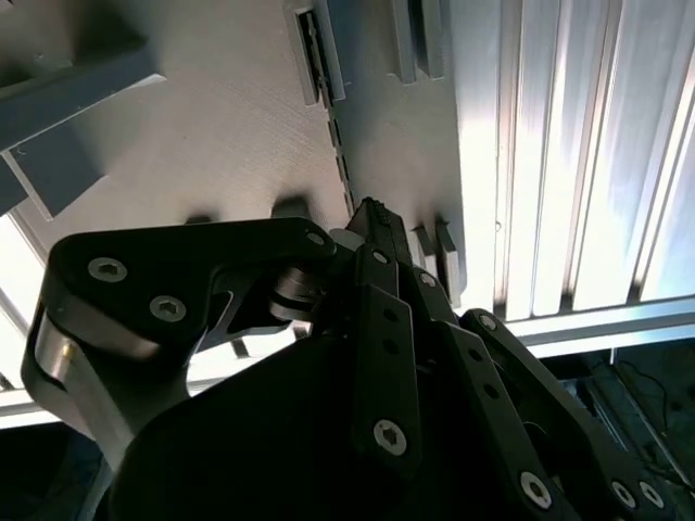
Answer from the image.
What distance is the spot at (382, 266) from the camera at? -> 4.7 inches
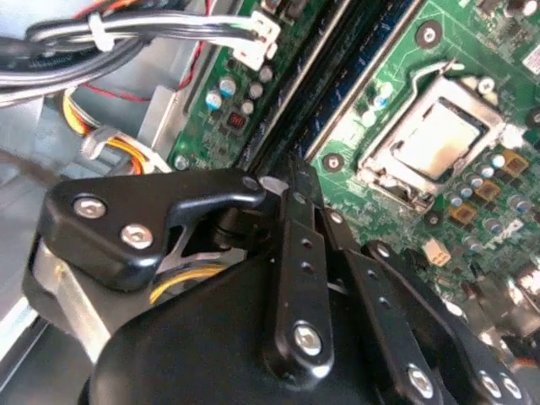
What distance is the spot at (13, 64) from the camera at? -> 4.1 inches
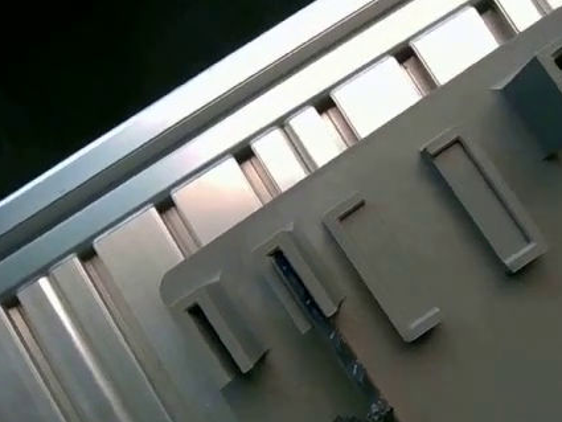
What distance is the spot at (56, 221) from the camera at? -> 9.1 inches
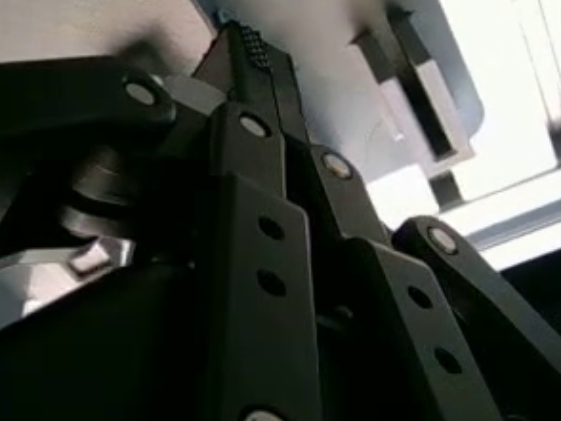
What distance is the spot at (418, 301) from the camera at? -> 4.1 inches
